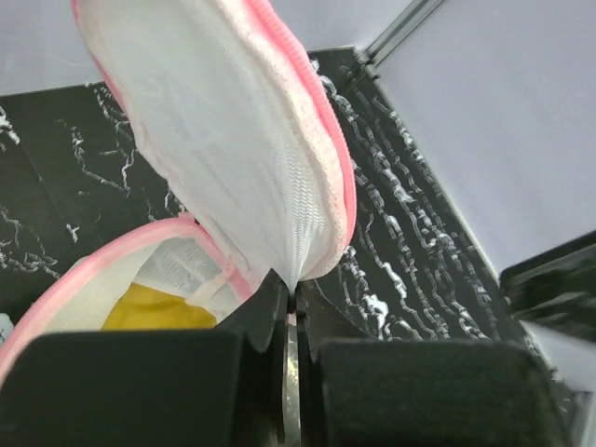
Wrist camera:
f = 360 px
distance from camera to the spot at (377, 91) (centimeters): 60.4
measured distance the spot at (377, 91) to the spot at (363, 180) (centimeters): 19.1
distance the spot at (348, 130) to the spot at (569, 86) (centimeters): 31.1
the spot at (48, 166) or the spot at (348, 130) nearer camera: spot at (48, 166)
